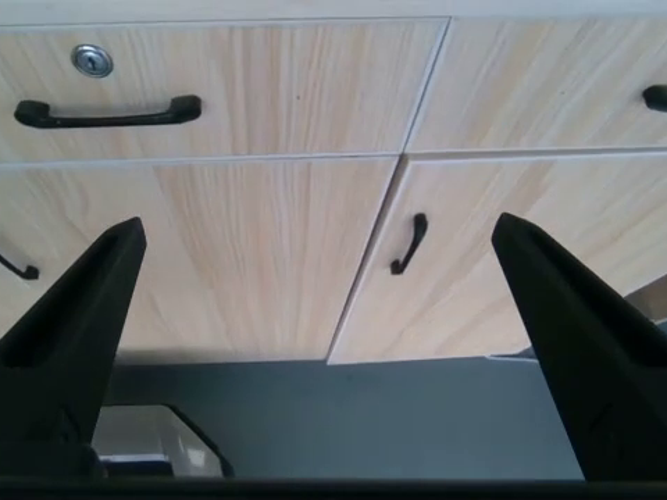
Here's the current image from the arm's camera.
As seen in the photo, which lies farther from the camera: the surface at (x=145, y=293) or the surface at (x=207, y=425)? The surface at (x=207, y=425).
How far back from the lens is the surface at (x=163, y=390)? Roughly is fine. 1.00 m.
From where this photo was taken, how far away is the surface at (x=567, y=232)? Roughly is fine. 0.51 m.
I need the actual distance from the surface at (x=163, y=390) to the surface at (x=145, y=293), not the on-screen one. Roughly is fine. 0.50 m.
